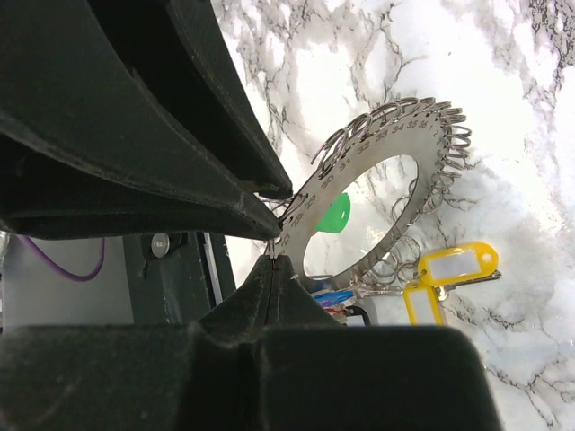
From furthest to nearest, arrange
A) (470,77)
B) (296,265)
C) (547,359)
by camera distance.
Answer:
(470,77), (547,359), (296,265)

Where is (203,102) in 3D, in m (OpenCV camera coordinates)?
(-0.021, -0.028, 0.086)

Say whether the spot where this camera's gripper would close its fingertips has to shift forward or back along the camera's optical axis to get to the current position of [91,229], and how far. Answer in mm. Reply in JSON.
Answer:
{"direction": "back", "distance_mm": 44}

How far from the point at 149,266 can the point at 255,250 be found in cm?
15.5

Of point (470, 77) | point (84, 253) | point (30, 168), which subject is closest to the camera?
point (30, 168)

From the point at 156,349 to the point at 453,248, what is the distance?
0.777 ft

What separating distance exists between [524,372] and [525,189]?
11.1cm

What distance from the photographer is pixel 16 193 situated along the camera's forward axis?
0.08 m

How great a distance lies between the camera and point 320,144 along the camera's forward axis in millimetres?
302

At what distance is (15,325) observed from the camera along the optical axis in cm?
59.0

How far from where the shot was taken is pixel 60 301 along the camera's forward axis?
517mm

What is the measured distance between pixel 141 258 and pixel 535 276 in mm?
385

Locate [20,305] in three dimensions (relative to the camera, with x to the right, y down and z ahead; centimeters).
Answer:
(-45.4, 14.9, 58.7)

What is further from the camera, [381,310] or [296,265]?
[381,310]

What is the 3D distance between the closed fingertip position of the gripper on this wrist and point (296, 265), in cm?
2.0

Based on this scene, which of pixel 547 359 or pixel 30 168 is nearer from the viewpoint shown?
pixel 30 168

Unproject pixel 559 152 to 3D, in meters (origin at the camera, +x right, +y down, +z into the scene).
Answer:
(0.162, -0.039, 0.209)

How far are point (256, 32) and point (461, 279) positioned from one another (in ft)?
0.98

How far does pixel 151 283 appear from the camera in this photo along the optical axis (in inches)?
15.87

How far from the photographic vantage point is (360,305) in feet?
0.86

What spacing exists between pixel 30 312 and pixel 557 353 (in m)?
0.68

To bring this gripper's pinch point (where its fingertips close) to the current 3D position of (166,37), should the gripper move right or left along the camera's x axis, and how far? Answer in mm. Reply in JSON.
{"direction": "left", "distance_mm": 18}

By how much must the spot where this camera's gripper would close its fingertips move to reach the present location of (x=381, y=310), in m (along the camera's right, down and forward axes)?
(0.073, 0.049, 0.110)

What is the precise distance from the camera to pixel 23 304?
1.907 ft

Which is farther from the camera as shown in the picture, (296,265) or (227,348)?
(296,265)

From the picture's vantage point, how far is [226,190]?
0.09 m

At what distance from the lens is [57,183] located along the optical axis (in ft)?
0.28
